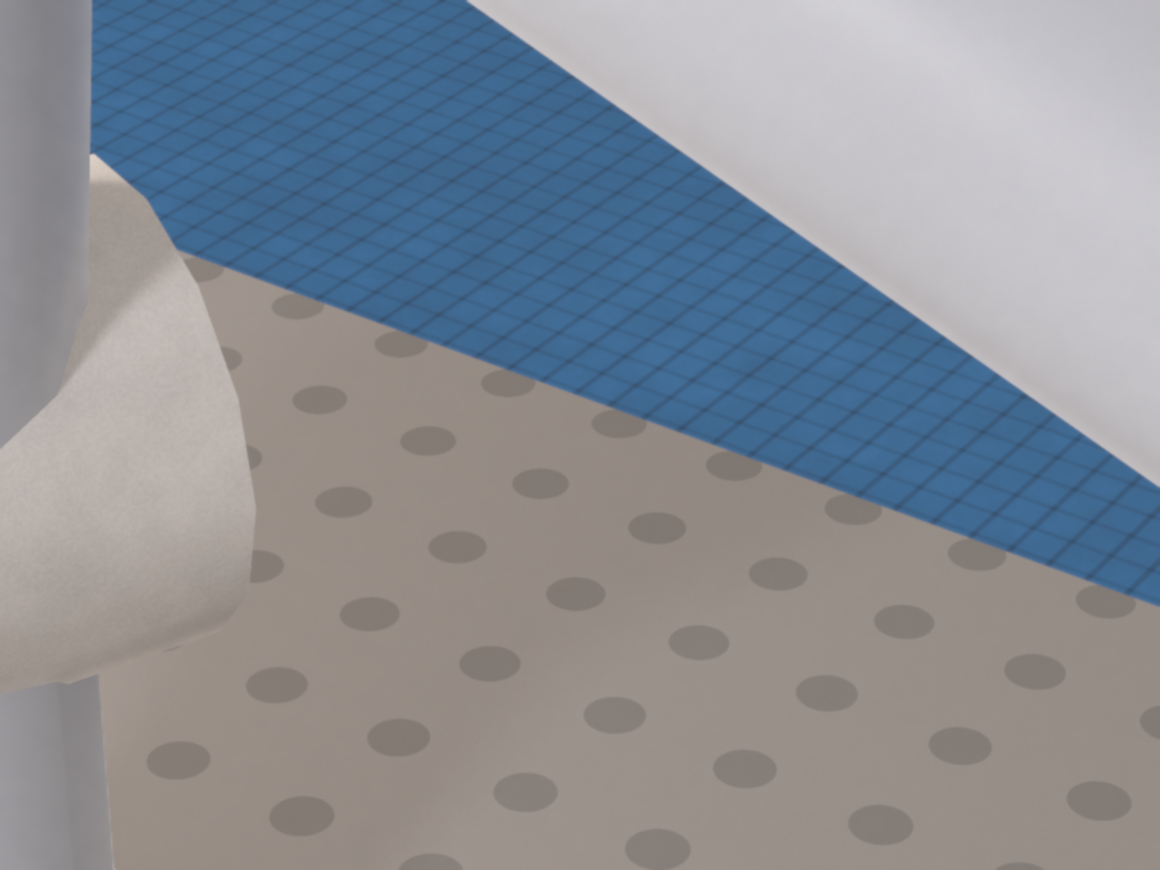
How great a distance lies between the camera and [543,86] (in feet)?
9.239

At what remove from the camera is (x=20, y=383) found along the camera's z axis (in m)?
0.664

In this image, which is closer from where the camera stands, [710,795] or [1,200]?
[1,200]

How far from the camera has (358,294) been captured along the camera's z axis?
253.7 centimetres

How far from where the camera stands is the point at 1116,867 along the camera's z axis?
0.890 meters

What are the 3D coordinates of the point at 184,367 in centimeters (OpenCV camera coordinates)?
(-7.5, -1.3, 68.7)

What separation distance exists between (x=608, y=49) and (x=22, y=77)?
14.3 centimetres

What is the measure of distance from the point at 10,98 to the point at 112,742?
34.0cm

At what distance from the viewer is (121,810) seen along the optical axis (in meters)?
0.907

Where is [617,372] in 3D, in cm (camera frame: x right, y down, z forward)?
(2.5, -4.2, 244.8)

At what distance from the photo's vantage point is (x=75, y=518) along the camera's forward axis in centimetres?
67.8

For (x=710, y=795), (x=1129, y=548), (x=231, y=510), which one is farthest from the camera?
(x=1129, y=548)

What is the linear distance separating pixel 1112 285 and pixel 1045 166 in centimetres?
1.9

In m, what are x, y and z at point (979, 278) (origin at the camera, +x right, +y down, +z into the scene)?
(0.056, -0.022, 0.510)

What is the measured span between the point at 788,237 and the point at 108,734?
5.620ft

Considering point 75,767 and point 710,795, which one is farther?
point 710,795

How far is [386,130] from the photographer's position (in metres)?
2.750

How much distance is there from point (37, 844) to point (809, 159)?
11.14 inches

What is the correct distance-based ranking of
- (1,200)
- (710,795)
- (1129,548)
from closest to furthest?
(1,200) → (710,795) → (1129,548)

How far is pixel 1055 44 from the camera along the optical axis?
494 millimetres

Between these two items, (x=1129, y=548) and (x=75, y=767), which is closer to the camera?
(x=75, y=767)

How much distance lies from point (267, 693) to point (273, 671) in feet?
0.033

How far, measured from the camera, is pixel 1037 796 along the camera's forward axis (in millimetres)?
914
